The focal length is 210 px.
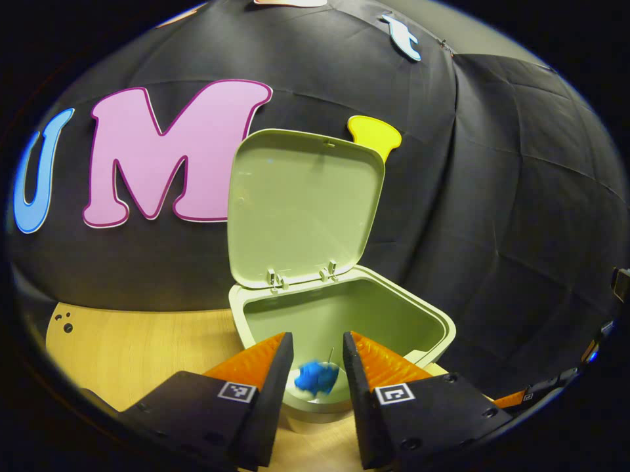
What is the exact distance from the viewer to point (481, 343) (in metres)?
0.496

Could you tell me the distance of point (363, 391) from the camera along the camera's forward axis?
0.216 ft

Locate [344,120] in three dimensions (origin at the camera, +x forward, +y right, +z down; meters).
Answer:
(0.385, 0.062, -0.282)

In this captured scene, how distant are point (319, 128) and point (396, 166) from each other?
25.5 cm

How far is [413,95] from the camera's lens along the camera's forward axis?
416 mm

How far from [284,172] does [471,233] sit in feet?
2.195

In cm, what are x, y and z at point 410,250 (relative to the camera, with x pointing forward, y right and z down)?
(71.3, 34.9, 5.9)

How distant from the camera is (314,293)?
1.006 feet

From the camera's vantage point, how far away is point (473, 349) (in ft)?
1.686

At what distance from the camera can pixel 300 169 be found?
222mm

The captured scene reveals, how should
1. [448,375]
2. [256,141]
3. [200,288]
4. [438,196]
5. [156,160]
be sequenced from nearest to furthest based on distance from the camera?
1. [448,375]
2. [256,141]
3. [156,160]
4. [200,288]
5. [438,196]

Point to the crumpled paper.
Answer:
[315,377]

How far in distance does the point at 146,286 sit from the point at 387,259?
0.719m

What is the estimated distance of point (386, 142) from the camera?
455 mm

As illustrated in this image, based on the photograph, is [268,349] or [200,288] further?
[200,288]

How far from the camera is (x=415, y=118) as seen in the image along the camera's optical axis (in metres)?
0.456

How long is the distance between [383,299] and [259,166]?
0.836 feet
